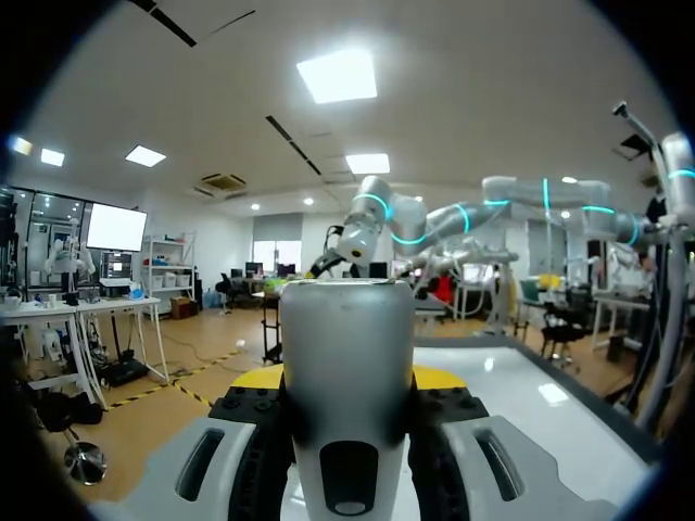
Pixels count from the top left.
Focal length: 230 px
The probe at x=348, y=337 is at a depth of 2.9 inches.
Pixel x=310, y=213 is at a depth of 209.9 inches.
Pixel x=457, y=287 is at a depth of 167.5 inches.
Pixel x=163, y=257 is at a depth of 128.6 inches.
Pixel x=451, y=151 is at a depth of 104.2 inches.
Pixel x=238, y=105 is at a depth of 65.5 inches.
